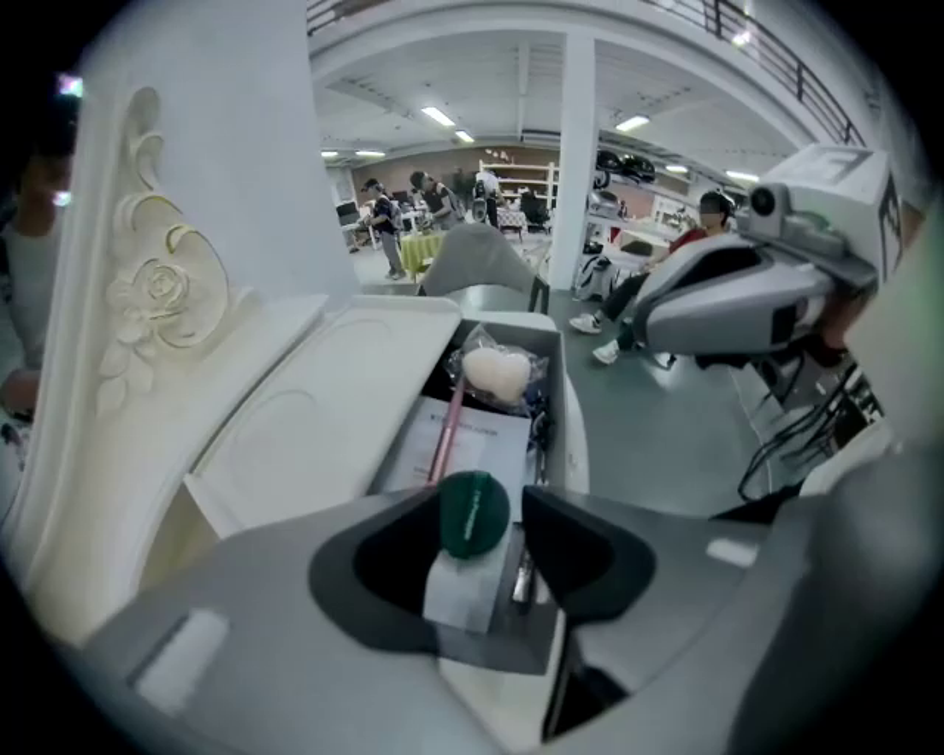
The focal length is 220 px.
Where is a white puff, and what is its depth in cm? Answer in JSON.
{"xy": [499, 373], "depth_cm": 17.6}
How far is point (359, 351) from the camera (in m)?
0.18
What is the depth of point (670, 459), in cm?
90.8
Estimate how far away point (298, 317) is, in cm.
20.6
